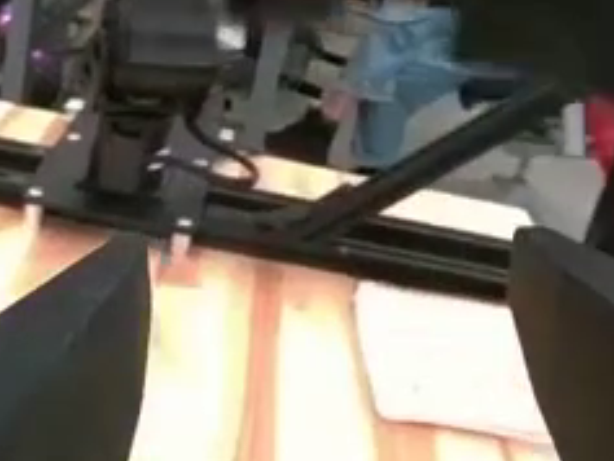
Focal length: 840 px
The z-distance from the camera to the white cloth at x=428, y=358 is five hundred twenty-six millimetres.
